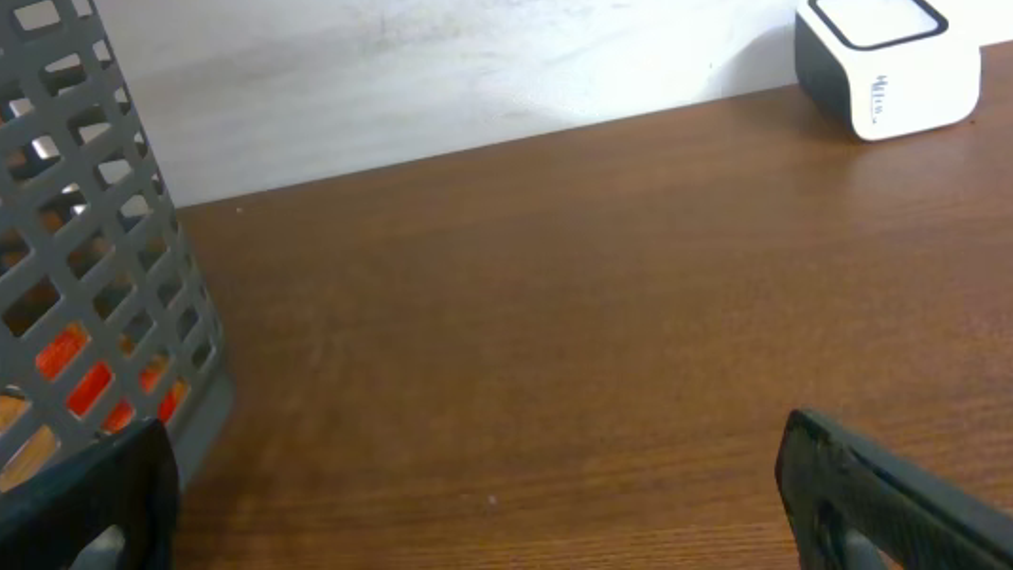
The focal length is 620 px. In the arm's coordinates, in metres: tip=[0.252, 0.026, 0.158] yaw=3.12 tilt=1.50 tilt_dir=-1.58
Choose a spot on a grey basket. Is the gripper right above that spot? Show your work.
Grey basket: pixel (31, 247)
Spot straight below the gripper: below the image
Offset right in the image: about -0.184 m
Offset up in the image: about 0.139 m
Image right, in the arm's axes = (cos(yaw), sin(yaw)) = (cos(3.12), sin(3.12)) = (-1.000, 0.022)
Image up, in the arm's axes = (-sin(yaw), cos(yaw)) = (-0.022, -1.000)
Move = offset right * image right + offset up * image up = -0.184 * (-1.000, 0.022) + 0.139 * (-0.022, -1.000) = (0.181, -0.143) m
Goal = tip + move = (0.252, 0.026) + (0.181, -0.143) = (0.433, -0.117) m
Length of the move = sqrt(0.181^2 + (-0.143)^2) = 0.231 m
Lined up (within 0.02 m)? 0.231 >= 0.02, so no
